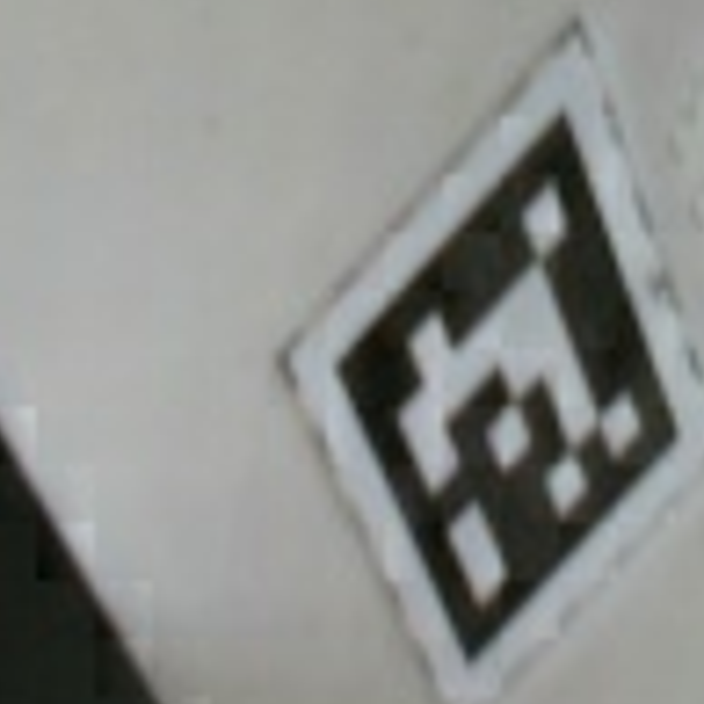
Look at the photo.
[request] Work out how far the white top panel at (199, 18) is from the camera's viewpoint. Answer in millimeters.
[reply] 75 millimetres
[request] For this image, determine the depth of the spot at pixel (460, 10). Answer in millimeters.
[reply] 76 millimetres
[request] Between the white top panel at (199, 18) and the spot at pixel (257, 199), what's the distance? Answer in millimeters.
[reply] 8 millimetres
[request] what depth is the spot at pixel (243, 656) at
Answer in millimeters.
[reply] 92 millimetres
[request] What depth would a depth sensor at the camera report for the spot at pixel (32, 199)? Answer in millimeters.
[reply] 78 millimetres
